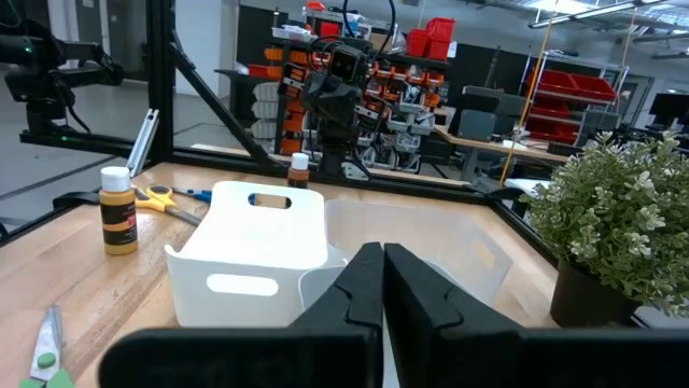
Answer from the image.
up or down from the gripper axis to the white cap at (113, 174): down
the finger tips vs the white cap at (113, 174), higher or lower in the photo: lower
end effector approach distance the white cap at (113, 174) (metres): 0.257
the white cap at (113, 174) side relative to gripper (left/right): left
